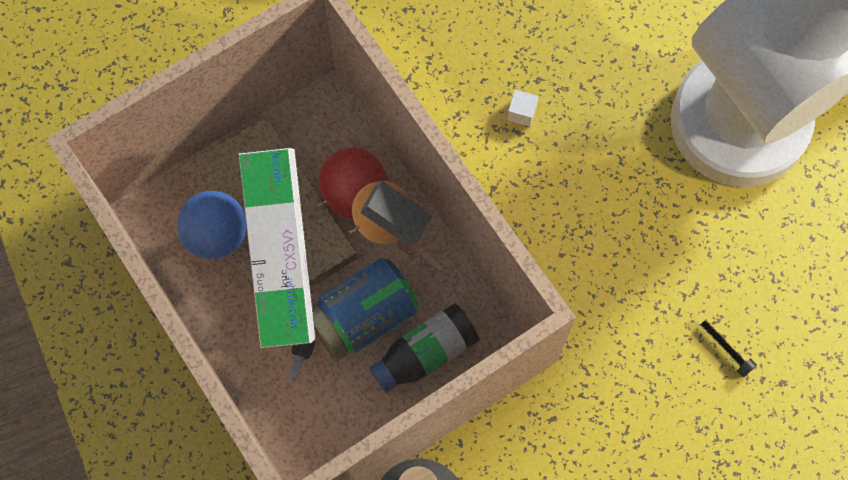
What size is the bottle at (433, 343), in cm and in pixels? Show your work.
Real size ≈ 10.6 cm
Opposite edges: (376, 380), (469, 320)
Size in the image = √((469 - 376)² + (380 - 320)²) = 111 px
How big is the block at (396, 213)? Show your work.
Real size ≈ 6.0 cm
Opposite edges: (369, 195), (422, 231)
Size in the image = √((422 - 369)² + (231 - 195)²) = 64 px
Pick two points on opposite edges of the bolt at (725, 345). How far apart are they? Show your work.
Real size ≈ 6.5 cm
Opposite edges: (702, 322), (750, 370)
Size in the image = √((750 - 702)² + (370 - 322)²) = 68 px
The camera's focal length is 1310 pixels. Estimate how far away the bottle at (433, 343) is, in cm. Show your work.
Depth = focal length · real size / size in the image = 1310 · 10.6 / 111 = 125.1 cm
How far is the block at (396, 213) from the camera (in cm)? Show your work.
Depth = focal length · real size / size in the image = 1310 · 6.0 / 64 = 122.8 cm
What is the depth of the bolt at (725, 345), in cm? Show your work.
Depth = focal length · real size / size in the image = 1310 · 6.5 / 68 = 125.2 cm
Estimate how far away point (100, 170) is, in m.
1.262
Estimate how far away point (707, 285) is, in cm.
131.0
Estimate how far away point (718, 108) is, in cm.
128.6
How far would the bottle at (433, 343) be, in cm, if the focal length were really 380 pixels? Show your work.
Depth = focal length · real size / size in the image = 380 · 10.6 / 111 = 36.3 cm
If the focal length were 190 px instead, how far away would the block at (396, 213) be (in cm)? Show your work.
Depth = focal length · real size / size in the image = 190 · 6.0 / 64 = 17.8 cm
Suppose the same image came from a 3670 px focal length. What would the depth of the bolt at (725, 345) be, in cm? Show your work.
Depth = focal length · real size / size in the image = 3670 · 6.5 / 68 = 350.8 cm
